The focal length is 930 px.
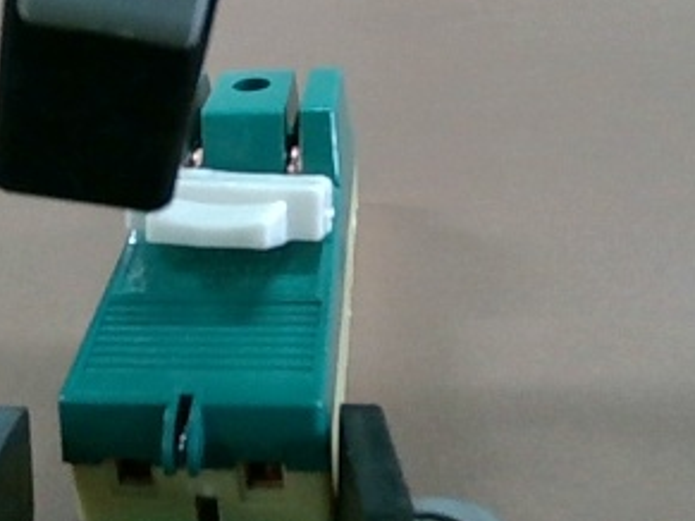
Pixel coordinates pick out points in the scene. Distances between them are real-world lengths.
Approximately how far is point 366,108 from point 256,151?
12.9cm

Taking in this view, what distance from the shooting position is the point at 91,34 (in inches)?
4.07

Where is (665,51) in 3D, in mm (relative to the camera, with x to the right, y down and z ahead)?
(120, -80, 357)

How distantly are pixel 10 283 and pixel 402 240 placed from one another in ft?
0.332

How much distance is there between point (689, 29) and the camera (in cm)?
37.8

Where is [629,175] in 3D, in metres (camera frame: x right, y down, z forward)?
(0.079, -0.025, 0.269)

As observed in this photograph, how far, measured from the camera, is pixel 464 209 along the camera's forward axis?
0.840 feet

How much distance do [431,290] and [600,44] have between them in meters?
0.191

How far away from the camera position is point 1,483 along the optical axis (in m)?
0.144

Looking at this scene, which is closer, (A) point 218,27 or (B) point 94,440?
(B) point 94,440

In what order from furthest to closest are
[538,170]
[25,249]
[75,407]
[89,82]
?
[538,170] → [25,249] → [75,407] → [89,82]

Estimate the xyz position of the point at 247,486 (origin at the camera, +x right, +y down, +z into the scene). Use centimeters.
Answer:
(-1.7, 3.6, 15.3)

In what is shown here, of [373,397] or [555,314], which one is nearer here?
[373,397]

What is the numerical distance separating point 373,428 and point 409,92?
0.200 metres

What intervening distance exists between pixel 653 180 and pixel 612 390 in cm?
9.7

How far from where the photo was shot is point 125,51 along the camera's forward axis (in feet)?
0.346

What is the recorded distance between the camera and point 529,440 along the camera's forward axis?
0.179 m

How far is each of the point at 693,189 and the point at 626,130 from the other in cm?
4.3

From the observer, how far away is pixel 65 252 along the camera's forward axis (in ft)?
0.801

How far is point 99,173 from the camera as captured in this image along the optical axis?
0.385ft

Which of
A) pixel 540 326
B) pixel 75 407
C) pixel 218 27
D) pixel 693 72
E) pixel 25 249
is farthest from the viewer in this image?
pixel 218 27

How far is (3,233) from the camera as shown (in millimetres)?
254

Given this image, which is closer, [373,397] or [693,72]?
[373,397]
